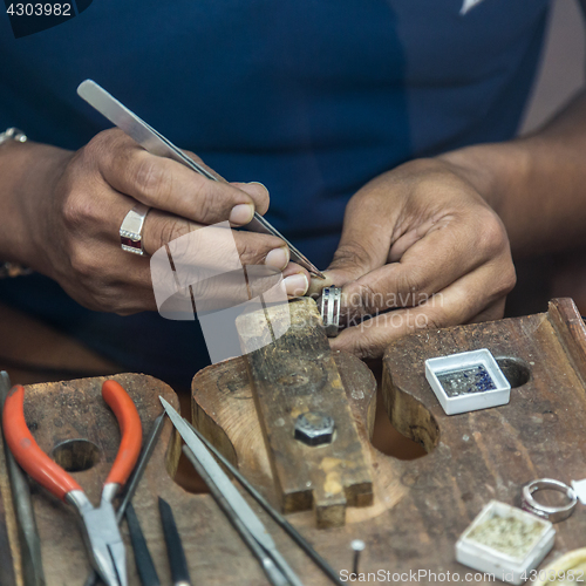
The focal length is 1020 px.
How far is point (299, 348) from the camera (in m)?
0.474
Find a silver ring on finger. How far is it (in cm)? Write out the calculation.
Location: (331, 309)
Endpoints: (329, 287), (331, 336)
Span in pixels = sqrt((331 - 329)^2 + (336 - 287)^2) = 49 px
Actual span: about 2.5 cm
Depth = focal length * actual span / span in pixels = 1020 * 2.5 / 49 = 52.0 cm
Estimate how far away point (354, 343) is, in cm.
53.7
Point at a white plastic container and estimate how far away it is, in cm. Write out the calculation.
Location: (476, 386)
Endpoints: (426, 374), (510, 388)
Span in pixels = sqrt((510 - 426)^2 + (388 - 374)^2) = 85 px
Actual span: about 3.9 cm
Depth = focal length * actual span / span in pixels = 1020 * 3.9 / 85 = 46.8 cm
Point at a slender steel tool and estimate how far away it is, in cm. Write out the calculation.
Location: (171, 152)
Endpoints: (80, 84), (324, 274)
Span in pixels = sqrt((324 - 80)^2 + (274 - 84)^2) = 309 px
Actual span: about 14.0 cm
Depth = focal length * actual span / span in pixels = 1020 * 14.0 / 309 = 46.2 cm
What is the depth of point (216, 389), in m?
0.472
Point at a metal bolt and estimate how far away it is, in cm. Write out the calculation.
Location: (314, 428)
Endpoints: (295, 427), (333, 430)
Span in pixels = sqrt((333 - 295)^2 + (430 - 427)^2) = 38 px
Actual span: about 1.6 cm
Depth = focal length * actual span / span in pixels = 1020 * 1.6 / 38 = 42.9 cm
